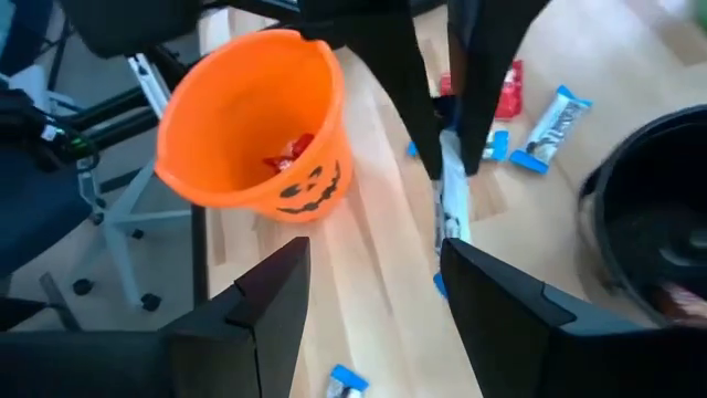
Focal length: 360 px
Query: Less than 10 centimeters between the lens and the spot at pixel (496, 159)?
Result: nope
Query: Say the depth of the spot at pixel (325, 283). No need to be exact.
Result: The depth of the spot at pixel (325, 283) is 35 centimeters.
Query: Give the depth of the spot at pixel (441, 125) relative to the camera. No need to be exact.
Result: The spot at pixel (441, 125) sits 13 centimeters from the camera.
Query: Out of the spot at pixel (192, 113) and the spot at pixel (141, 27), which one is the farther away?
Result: Of the spot at pixel (192, 113) and the spot at pixel (141, 27), the one farther from the camera is the spot at pixel (192, 113).
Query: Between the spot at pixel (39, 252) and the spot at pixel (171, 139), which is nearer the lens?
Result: Of the spot at pixel (171, 139) and the spot at pixel (39, 252), nearest the camera position is the spot at pixel (171, 139).
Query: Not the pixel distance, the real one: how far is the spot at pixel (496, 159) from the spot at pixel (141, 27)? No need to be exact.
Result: The estimated distance from the spot at pixel (141, 27) to the spot at pixel (496, 159) is 32 centimeters.
